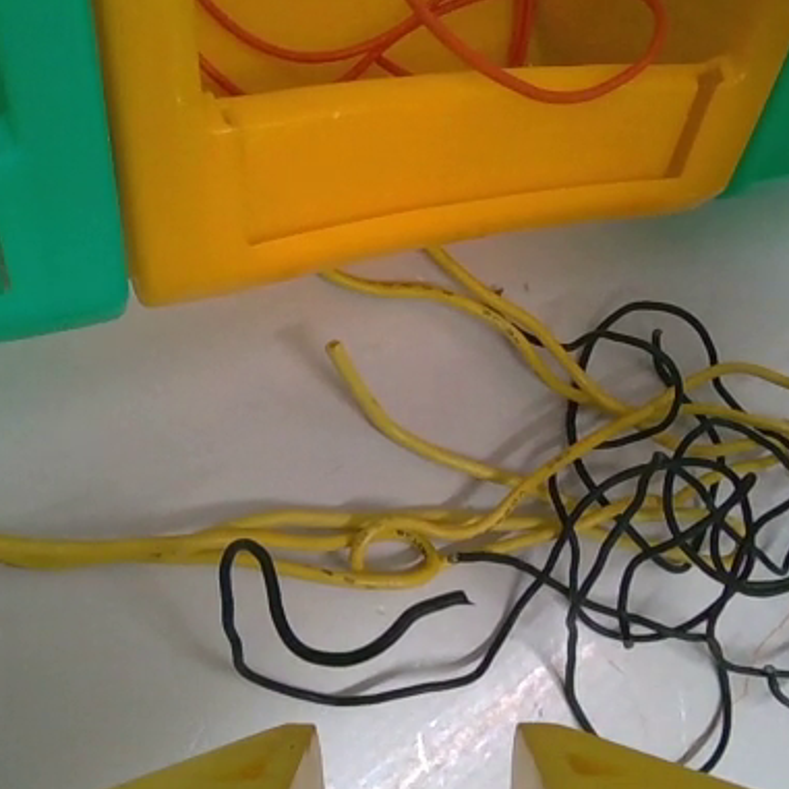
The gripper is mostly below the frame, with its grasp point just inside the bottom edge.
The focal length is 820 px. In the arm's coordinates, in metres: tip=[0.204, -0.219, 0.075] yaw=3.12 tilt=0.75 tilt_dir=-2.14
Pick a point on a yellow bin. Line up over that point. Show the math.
Yellow bin: at (299, 174)
Spot straight below the gripper: (273, 708)
Offset right in the image ≈ -0.011 m, after correcting for the viewing angle (in raw pixels, the point is right of the landing spot)
Offset up in the image ≈ 0.079 m
Image right, in the arm's axes = (cos(yaw), sin(yaw)) = (cos(3.12), sin(3.12)) = (-1.000, 0.022)
Image up, in the arm's axes = (-sin(yaw), cos(yaw)) = (-0.022, -1.000)
Move = offset right · image right + offset up · image up = -0.011 · (-1.000, 0.022) + 0.079 · (-0.022, -1.000) = (0.009, -0.079) m
Target = tip + move = (0.204, -0.219) + (0.009, -0.079) = (0.213, -0.298) m
Distance to move = √(0.009² + (-0.079)²) = 0.080 m
Lined up before the move (within 0.02 m)? 0.080 ≥ 0.02, so no
